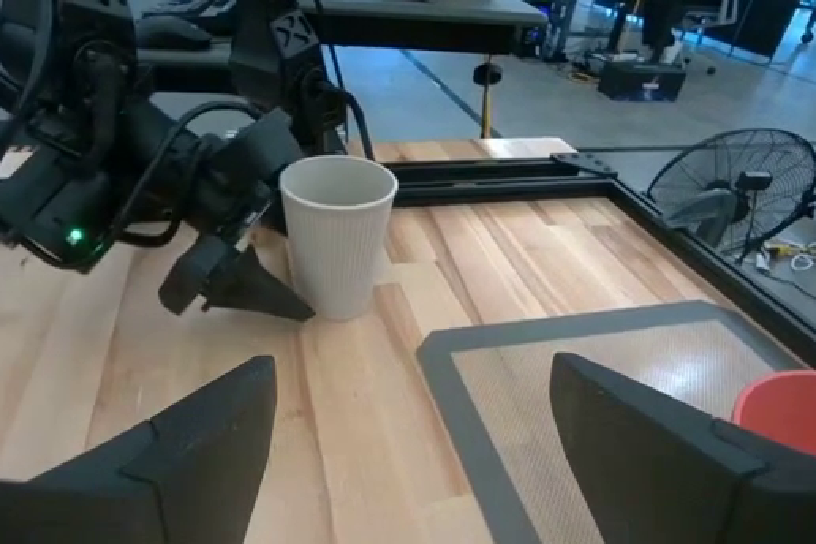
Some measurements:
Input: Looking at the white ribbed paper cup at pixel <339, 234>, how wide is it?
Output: 7.0 centimetres
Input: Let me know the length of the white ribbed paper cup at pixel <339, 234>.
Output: 12.8 centimetres
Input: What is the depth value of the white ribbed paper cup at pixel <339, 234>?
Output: 35.5 centimetres
